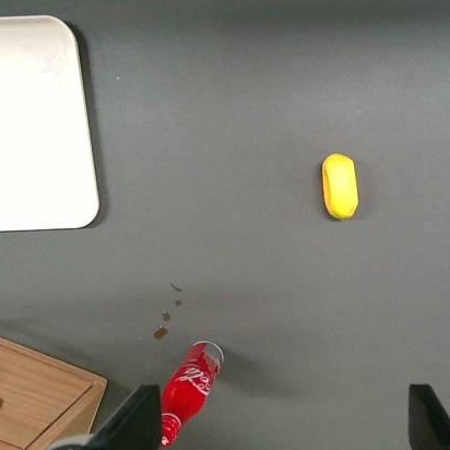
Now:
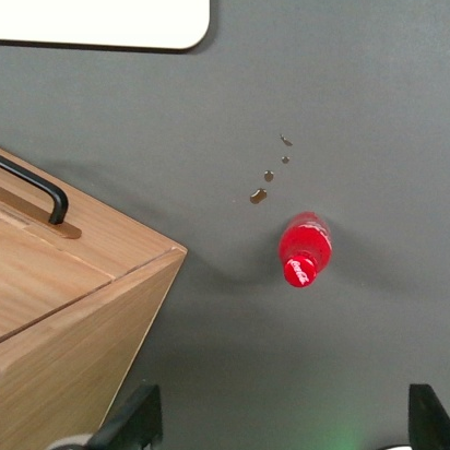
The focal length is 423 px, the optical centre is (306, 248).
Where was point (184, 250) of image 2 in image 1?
[103, 383]
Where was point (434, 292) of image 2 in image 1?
[318, 394]
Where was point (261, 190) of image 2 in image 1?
[162, 327]
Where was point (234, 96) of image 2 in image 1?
[129, 257]
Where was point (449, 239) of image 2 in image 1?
[323, 352]
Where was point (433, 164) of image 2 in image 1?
[300, 295]
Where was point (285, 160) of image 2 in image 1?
[178, 302]
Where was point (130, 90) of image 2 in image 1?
[43, 259]
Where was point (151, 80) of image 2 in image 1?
[59, 250]
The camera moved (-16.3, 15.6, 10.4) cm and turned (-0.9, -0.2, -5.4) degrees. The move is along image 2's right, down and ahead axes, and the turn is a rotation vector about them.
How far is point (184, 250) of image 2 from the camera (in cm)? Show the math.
Same point in image 1: (103, 383)
Lens distortion: small
Without the rotation = (103, 383) rotated by (0.9, 0.2, 5.4) degrees = (94, 356)
Disparity in y = 356 - 250 = 106 px
Pixels from centre = 356 - 248 = 108 px
Depth = (focal length × move down - pixels from centre × move ahead) / disparity = (423 × 15.6 - 108 × 10.4) / 106 = (6598.8 - 1123.2) / 106 = 5475.6 / 106 = 51.7 cm
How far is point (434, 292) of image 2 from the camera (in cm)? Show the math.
Same point in image 1: (318, 394)
Lens distortion: small
Without the rotation = (318, 394) rotated by (0.9, 0.2, 5.4) degrees = (306, 387)
Disparity in x = 306 - 434 = -128 px
Pixels from centre = 306 - 306 = 0 px
Depth = (focal length × move right - pixels from centre × move ahead) / disparity = (423 × (-16.3) - 0 × 10.4) / (-128) = (-6894.9 - 0) / (-128) = -6894.9 / (-128) = 53.9 cm
